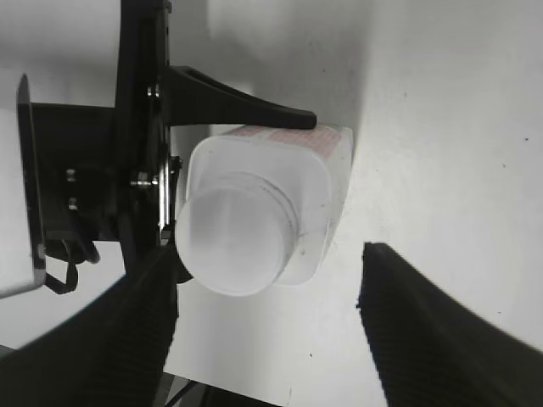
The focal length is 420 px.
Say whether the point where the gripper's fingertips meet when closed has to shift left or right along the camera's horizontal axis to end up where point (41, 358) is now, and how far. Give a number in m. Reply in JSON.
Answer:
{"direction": "left", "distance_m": 0.037}

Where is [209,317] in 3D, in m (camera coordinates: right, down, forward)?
(-0.048, 0.096, 0.309)

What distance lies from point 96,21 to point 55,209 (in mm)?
139

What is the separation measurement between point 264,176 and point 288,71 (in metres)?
0.112

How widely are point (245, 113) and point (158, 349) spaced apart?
11.3 centimetres

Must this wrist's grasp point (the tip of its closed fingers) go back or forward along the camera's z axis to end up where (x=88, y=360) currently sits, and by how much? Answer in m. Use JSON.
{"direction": "back", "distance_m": 0.054}

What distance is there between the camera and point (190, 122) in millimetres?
185

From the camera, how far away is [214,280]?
0.449 feet

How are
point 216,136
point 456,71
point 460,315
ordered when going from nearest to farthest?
point 460,315 → point 216,136 → point 456,71

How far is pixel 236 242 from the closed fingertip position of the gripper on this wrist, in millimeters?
17

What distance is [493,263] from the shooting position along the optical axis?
239 mm

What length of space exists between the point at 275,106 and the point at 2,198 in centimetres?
11.7

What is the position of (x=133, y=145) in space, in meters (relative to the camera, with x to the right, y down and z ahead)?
(-0.061, -0.019, 0.181)

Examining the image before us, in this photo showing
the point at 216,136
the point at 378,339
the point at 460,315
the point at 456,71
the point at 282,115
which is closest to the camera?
the point at 460,315

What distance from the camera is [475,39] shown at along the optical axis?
206 millimetres

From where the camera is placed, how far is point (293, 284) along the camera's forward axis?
15.9 centimetres

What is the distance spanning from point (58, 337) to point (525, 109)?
223 mm

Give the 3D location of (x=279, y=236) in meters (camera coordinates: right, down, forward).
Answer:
(0.002, 0.015, 0.128)

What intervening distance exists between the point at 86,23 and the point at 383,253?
0.794 feet

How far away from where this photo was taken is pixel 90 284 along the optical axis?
13.07 inches

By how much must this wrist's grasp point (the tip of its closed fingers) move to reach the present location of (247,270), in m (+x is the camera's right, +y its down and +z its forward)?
(-0.007, 0.001, 0.011)

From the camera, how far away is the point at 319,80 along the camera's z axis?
0.765 ft

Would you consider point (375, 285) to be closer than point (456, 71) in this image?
Yes

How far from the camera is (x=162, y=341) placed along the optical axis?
0.350 ft

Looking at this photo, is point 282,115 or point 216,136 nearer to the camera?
point 216,136

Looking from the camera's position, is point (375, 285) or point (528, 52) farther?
point (528, 52)

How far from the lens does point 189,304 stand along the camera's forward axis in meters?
0.311
